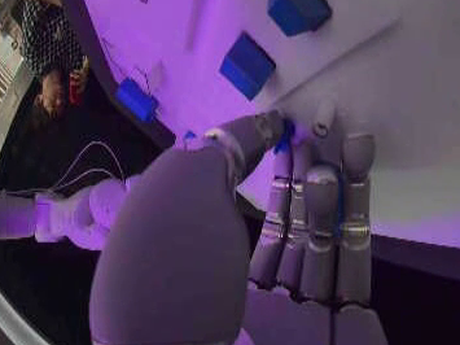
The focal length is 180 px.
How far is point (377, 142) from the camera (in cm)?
8.7
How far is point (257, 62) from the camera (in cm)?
7.7
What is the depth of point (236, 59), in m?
0.074
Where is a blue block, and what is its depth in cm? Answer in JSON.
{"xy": [246, 65], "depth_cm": 7.6}
